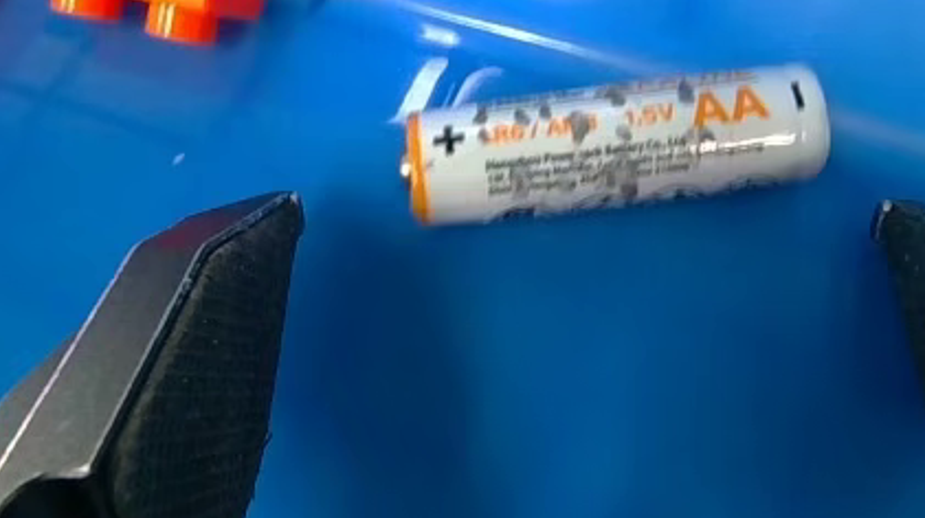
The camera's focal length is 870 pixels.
Planning a pinch grasp on the batteries: how wide is it? Measure in cm. Return JSON. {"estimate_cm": 1.4}
How long is the batteries please? Measure in cm. Return JSON. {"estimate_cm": 4.8}
